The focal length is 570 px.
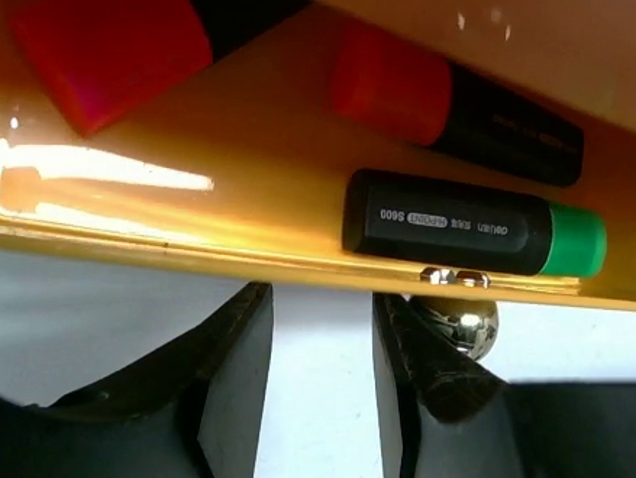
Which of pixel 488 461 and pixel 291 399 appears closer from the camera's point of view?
pixel 488 461

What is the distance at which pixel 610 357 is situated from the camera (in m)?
0.41

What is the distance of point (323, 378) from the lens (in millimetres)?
285

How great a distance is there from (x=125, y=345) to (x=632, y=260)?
0.20 meters

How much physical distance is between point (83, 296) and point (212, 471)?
0.16 m

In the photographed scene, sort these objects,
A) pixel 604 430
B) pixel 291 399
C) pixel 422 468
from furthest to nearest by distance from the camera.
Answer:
pixel 291 399, pixel 422 468, pixel 604 430

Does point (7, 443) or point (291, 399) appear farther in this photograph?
point (291, 399)

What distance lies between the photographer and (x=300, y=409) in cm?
28.0

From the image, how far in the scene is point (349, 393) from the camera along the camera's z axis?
294 mm

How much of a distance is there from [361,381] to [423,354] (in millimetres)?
210

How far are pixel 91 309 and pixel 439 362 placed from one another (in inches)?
6.92

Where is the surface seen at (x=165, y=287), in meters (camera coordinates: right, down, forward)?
(-0.064, 0.020, 0.243)

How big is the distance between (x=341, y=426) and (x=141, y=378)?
22.5 centimetres

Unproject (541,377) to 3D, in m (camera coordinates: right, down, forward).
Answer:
(0.149, 0.092, 0.373)

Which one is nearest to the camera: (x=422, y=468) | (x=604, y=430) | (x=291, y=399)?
(x=604, y=430)

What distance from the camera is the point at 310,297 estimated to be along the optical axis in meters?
0.28

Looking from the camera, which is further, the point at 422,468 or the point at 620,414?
the point at 422,468

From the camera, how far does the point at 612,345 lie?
41.3 centimetres

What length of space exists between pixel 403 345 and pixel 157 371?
41 mm

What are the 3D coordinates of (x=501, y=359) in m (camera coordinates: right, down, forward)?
(0.115, 0.076, 0.352)

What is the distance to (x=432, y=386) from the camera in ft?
0.26

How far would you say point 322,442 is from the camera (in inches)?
11.30

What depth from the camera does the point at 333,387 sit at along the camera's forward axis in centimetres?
28.9
